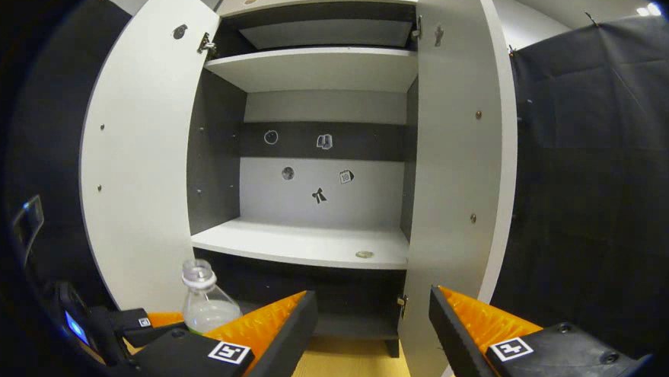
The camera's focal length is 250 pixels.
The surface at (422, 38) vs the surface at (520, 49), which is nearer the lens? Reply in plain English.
Between the surface at (422, 38) and the surface at (520, 49), the one more in the foreground is the surface at (422, 38).

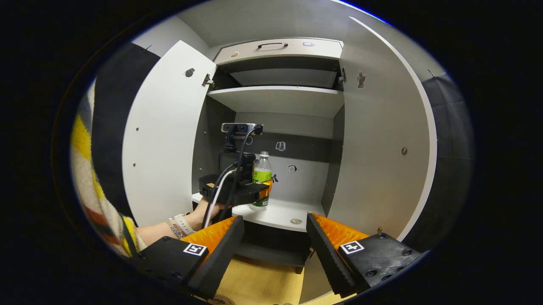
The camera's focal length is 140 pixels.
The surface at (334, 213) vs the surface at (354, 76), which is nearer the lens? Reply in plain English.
Between the surface at (334, 213) and the surface at (354, 76), the one more in the foreground is the surface at (354, 76).

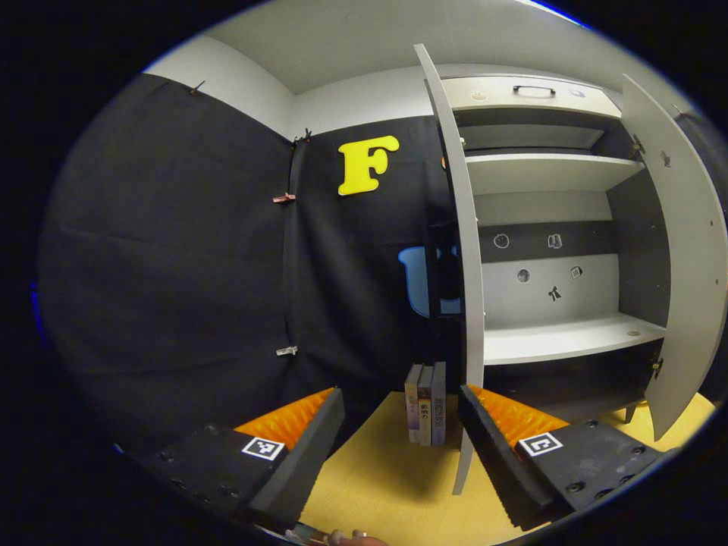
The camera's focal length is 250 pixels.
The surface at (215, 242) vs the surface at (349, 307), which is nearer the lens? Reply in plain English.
Between the surface at (215, 242) and the surface at (349, 307), the one more in the foreground is the surface at (215, 242).

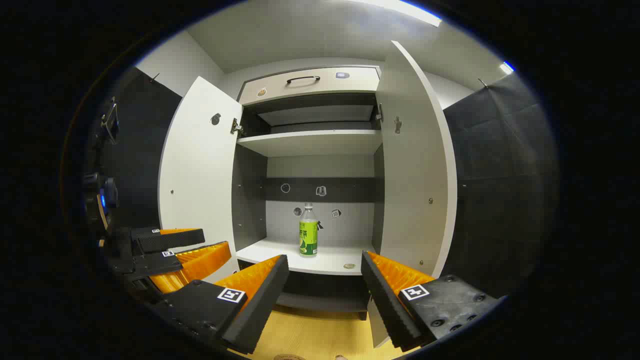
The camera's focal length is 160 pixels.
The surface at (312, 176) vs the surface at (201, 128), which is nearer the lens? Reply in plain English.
Between the surface at (312, 176) and the surface at (201, 128), the one more in the foreground is the surface at (201, 128).

